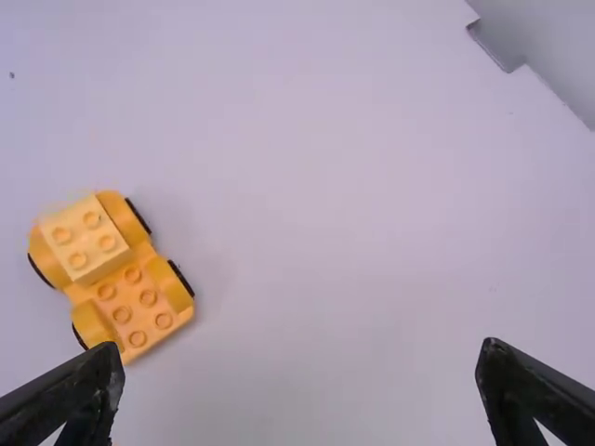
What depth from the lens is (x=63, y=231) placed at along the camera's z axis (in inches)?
7.45

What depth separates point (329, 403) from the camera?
22.4 cm

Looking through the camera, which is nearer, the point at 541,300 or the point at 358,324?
the point at 358,324

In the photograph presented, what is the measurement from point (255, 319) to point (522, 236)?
224 mm

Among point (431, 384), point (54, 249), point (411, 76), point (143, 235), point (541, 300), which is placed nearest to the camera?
point (54, 249)

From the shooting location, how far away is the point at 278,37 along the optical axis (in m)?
0.311

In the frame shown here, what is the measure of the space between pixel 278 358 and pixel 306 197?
112 millimetres

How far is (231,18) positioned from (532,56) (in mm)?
310

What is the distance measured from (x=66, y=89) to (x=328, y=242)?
216 mm

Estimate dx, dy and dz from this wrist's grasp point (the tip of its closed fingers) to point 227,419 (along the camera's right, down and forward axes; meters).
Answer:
(-0.042, 0.077, 0.115)

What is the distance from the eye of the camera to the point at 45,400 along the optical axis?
6.7cm

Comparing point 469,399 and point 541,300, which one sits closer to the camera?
point 469,399

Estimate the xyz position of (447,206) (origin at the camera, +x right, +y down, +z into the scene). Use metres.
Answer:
(0.118, -0.016, 0.288)

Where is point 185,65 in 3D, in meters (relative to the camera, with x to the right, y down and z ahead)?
(-0.088, -0.126, 0.283)

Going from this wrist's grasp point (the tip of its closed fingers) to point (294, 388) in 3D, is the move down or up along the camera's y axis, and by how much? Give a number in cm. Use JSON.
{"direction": "down", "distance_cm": 6.4}

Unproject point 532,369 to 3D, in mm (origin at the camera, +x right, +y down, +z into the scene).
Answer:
(48, 29, 74)

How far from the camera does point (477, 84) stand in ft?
1.118

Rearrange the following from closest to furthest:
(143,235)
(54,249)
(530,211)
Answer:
1. (54,249)
2. (143,235)
3. (530,211)

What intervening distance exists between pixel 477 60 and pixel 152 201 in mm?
326

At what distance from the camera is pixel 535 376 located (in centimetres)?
7.2

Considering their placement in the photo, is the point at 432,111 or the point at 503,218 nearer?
the point at 503,218

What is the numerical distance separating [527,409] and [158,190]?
231 millimetres

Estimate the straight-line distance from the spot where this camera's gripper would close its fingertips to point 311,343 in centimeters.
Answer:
14.4

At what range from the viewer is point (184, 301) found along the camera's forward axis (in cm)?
20.3

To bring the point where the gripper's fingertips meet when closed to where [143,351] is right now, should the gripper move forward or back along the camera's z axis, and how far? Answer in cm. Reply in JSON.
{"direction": "forward", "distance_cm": 10.2}

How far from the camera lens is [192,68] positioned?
11.15 inches

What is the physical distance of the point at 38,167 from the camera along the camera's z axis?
235 millimetres
